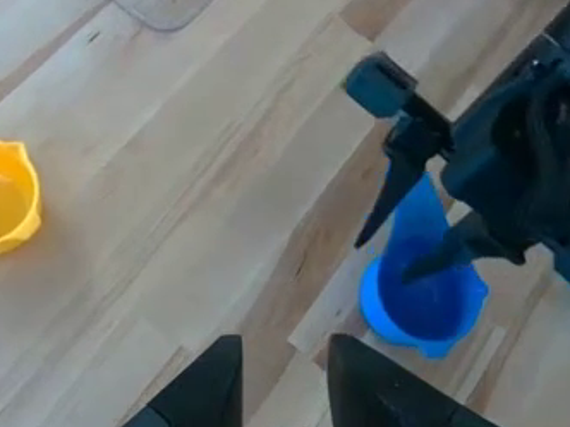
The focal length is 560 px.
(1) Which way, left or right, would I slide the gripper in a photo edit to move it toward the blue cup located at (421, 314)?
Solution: Right.
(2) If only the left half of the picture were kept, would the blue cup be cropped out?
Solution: Yes.
